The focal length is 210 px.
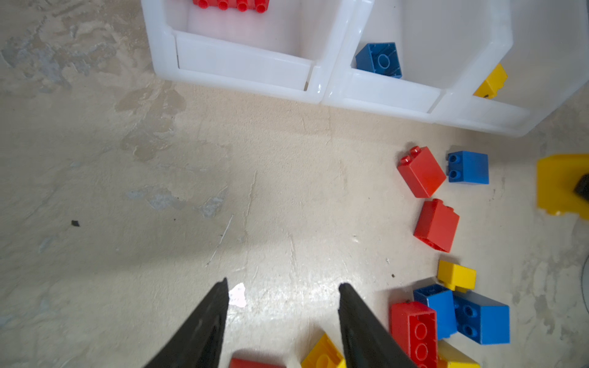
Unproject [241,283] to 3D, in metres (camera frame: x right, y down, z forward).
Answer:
(-0.035, 0.081, 0.169)

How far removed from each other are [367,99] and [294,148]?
7.2cm

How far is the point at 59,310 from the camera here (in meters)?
0.138

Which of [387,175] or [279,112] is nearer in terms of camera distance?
[279,112]

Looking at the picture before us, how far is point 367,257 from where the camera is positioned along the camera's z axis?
20.1cm

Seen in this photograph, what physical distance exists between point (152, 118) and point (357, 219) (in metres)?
0.197

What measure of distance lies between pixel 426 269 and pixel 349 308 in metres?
0.191

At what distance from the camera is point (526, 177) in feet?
0.887

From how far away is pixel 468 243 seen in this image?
0.236 metres

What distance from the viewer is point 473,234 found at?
238mm

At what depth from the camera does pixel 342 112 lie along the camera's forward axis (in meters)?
0.207

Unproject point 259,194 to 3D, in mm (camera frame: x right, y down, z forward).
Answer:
(-22, 13, 179)

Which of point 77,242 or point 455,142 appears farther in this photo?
point 455,142

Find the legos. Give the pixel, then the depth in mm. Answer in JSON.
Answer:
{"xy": [420, 173], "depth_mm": 206}

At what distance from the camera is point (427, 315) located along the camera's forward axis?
188 mm

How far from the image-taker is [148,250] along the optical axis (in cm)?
15.4

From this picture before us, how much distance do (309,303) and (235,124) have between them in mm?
160

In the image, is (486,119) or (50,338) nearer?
(50,338)
